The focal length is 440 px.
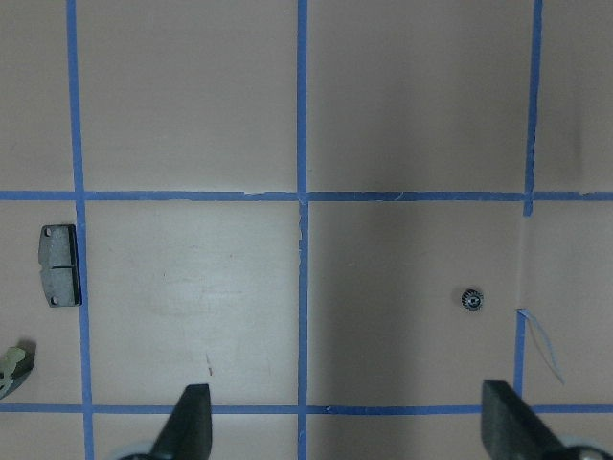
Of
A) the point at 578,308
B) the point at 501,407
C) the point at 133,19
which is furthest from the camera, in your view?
the point at 578,308

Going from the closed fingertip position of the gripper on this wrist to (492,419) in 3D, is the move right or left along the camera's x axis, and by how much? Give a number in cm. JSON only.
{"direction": "right", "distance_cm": 4.4}

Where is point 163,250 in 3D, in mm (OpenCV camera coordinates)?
(-158, 20, 483)

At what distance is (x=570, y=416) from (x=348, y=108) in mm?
426

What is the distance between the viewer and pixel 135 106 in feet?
1.537

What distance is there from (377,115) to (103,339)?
0.387 metres

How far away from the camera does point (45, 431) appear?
1.649 ft

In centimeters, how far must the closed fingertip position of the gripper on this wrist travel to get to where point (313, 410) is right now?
36.9

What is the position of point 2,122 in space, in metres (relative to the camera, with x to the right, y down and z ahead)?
(-0.326, -0.117, 0.470)

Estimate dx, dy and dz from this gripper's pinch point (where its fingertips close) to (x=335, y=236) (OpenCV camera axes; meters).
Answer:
(0.016, -0.053, 0.321)

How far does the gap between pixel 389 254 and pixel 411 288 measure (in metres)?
0.046

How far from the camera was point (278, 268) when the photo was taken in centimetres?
48.5

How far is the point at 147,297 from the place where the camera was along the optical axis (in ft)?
1.602

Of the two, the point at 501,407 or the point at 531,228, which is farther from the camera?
the point at 531,228

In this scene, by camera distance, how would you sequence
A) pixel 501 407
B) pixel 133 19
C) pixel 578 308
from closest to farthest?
pixel 501 407 < pixel 133 19 < pixel 578 308

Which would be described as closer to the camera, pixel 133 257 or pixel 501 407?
pixel 501 407

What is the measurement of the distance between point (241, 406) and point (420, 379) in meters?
0.202

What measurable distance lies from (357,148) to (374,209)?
68 millimetres

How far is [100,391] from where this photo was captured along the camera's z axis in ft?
1.634

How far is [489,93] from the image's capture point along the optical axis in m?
0.467

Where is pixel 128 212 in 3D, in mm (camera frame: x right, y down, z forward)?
(-194, -21, 479)

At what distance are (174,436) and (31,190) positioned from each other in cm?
46.0

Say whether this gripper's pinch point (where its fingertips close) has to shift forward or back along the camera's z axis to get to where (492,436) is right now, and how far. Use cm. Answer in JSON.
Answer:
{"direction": "back", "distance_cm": 2.5}

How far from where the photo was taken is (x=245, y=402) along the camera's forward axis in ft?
1.639

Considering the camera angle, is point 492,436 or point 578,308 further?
point 578,308

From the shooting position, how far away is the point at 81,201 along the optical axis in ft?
1.568

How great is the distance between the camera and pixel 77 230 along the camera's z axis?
48.1 cm
